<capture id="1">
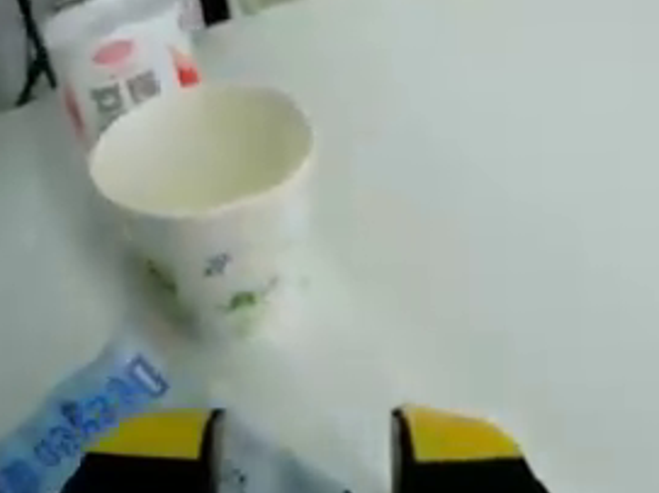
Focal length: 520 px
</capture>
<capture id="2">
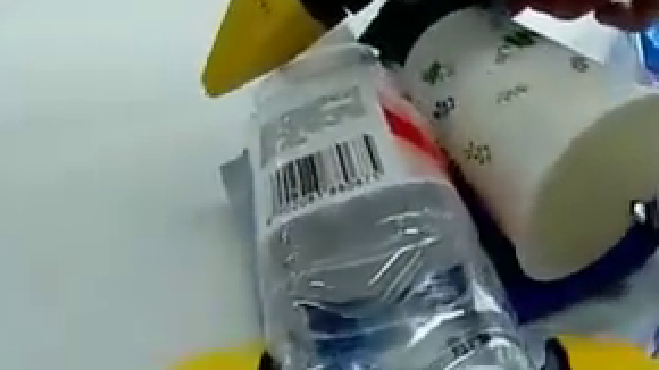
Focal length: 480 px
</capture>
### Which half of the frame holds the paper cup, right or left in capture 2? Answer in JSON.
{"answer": "right"}

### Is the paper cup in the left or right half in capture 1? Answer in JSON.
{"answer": "left"}

